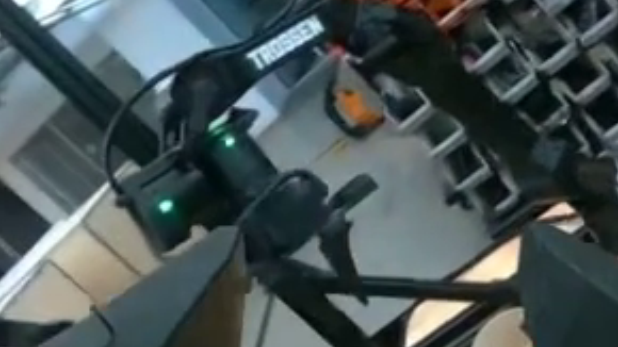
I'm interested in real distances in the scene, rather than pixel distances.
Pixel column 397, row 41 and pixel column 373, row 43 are 0.027 m apart.
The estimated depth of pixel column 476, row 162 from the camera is 2.509 m.
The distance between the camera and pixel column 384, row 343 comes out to 1.089 m.
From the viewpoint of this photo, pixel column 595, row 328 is 0.082 m away.
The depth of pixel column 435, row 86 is 0.759 m.
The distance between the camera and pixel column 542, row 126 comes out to 2.405 m.
